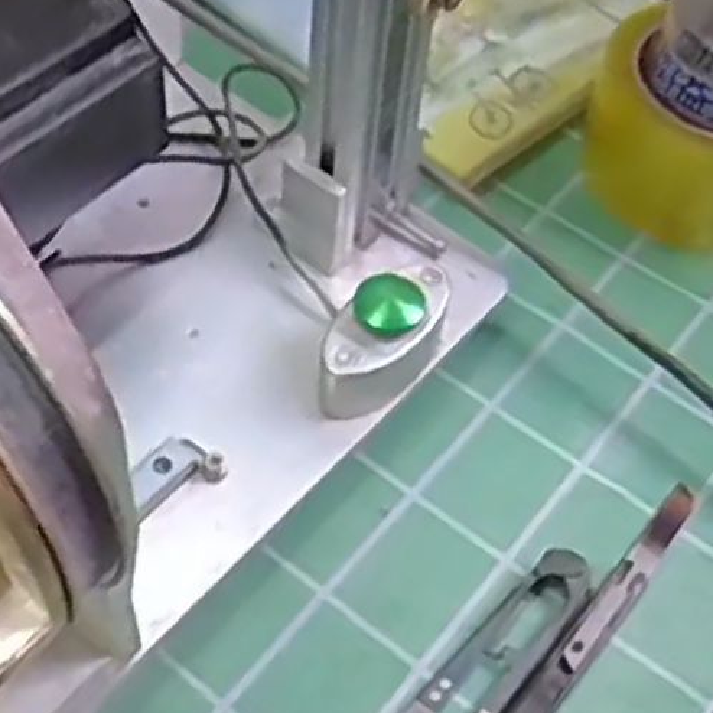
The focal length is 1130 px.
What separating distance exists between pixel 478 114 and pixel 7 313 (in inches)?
12.80

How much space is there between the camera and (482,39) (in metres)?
0.51

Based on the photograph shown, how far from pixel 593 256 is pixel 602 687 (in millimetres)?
181

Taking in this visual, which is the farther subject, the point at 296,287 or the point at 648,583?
the point at 296,287

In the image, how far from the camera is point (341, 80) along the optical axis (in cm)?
36.4

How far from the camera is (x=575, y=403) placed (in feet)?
1.36

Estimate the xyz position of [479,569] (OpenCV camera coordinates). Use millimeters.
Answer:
(41, 71, 376)

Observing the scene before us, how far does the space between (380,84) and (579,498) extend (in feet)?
0.51

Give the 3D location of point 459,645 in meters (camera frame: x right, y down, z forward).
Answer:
(0.032, 0.091, 0.356)

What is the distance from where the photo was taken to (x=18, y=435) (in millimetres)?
182

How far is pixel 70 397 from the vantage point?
202 mm

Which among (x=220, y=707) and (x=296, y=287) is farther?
(x=296, y=287)

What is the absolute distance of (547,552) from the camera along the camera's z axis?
368mm

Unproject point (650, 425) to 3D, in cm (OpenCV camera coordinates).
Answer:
(10.6, 2.5, 41.1)

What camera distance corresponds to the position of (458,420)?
407 mm

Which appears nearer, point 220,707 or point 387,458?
point 220,707

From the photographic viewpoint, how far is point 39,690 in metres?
0.30

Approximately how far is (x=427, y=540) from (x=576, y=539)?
4.9cm

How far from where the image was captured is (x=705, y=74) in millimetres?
430

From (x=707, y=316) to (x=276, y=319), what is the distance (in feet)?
0.56

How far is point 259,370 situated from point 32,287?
201 mm
